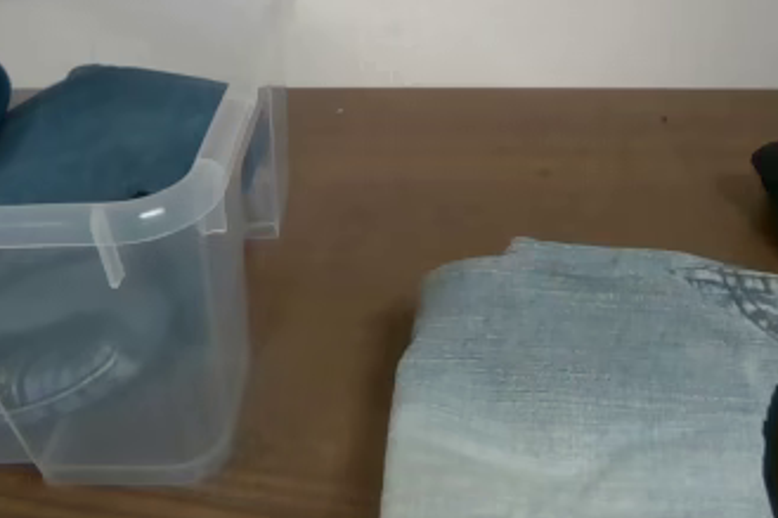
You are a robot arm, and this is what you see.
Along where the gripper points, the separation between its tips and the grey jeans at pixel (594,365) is 15 cm.
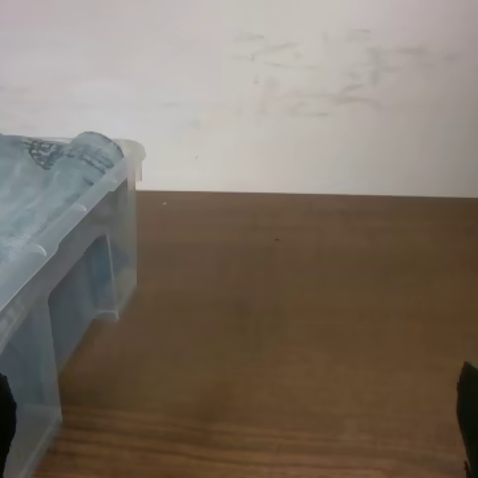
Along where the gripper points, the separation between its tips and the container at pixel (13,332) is 10 cm.
